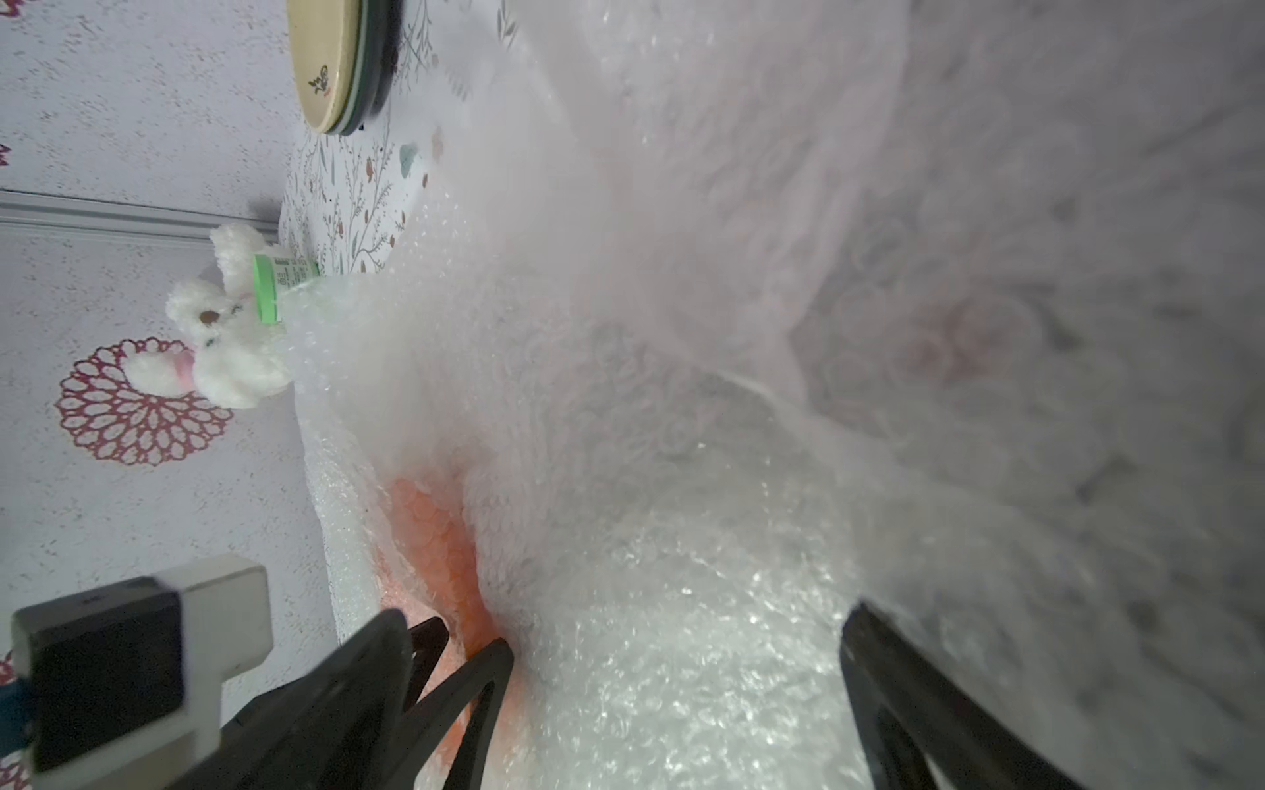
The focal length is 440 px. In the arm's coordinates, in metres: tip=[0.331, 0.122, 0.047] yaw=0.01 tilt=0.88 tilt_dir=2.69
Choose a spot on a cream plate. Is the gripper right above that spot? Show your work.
Cream plate: at (318, 80)
Going straight down, the gripper lands at: (729, 577)
Offset right in the image ≈ -0.331 m
Offset up in the image ≈ 0.227 m
Image right, in the arm's axes = (cos(yaw), sin(yaw)) = (cos(0.01), sin(0.01)) = (1.000, 0.010)
Image up, in the arm's axes = (-sin(yaw), cos(yaw)) = (-0.010, 1.000)
Move = offset right × image right + offset up × image up = -0.331 × (1.000, 0.010) + 0.227 × (-0.010, 1.000) = (-0.333, 0.224) m
Target = tip + move = (0.331, 0.122) + (-0.333, 0.224) = (-0.002, 0.346) m
Distance to move = √((-0.333)² + 0.224²) = 0.401 m
Lined up (within 0.02 m)? 0.401 ≥ 0.02, so no
